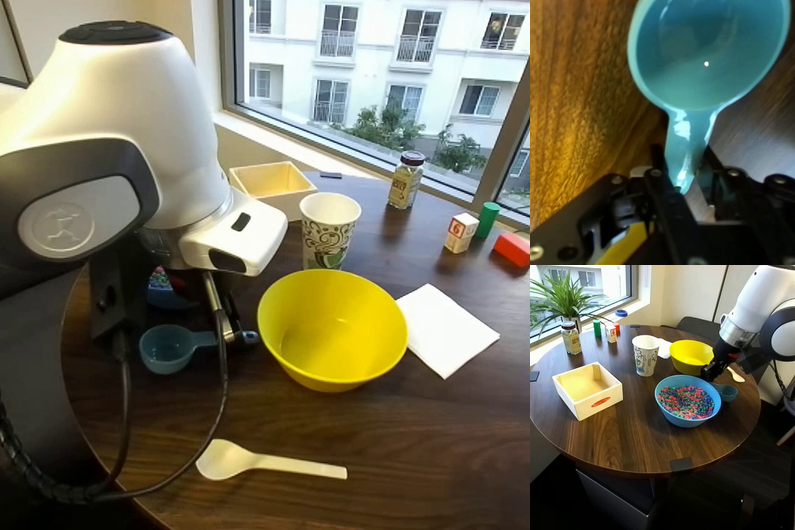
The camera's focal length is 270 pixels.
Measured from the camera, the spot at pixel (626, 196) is 116 mm away.
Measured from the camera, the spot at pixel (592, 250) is 96 mm away.
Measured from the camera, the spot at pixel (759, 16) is 115 mm away.
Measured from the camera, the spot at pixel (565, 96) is 149 mm away.
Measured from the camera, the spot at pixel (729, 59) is 130 mm away.
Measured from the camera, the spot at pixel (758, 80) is 127 mm away.
